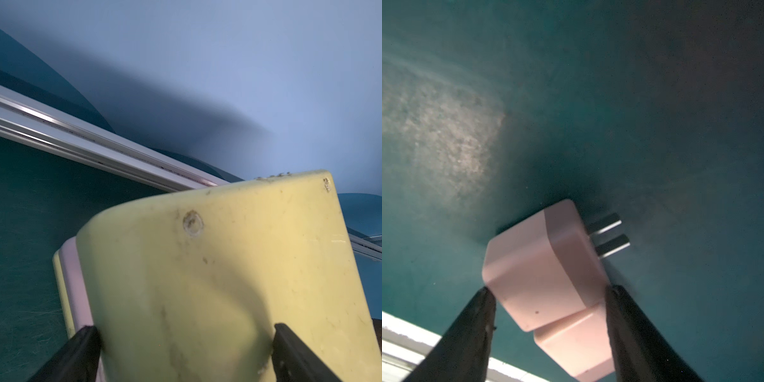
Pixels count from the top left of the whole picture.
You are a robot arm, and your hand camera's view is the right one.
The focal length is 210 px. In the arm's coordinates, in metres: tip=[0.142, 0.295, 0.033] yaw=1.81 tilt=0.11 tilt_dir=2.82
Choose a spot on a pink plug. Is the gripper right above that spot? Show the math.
Pink plug: pixel (536, 261)
Going straight down, the gripper lands at: (542, 308)
Gap right in the picture ≈ -0.002 m
Gap up in the picture ≈ 0.024 m
Picture right, in the arm's axes = (cos(yaw), sin(yaw)) = (cos(1.81), sin(1.81)) = (-0.237, 0.972)
Picture up, in the arm's axes = (-sin(yaw), cos(yaw)) = (-0.972, -0.237)
Move = gap right · picture right + gap up · picture up = -0.002 · (-0.237, 0.972) + 0.024 · (-0.972, -0.237) = (-0.023, -0.008) m
Target = tip + move = (0.142, 0.295) + (-0.023, -0.008) = (0.119, 0.287) m
Distance to move = √((-0.023)² + (-0.008)²) = 0.024 m
Lined up (within 0.02 m)? 0.024 ≥ 0.02, so no
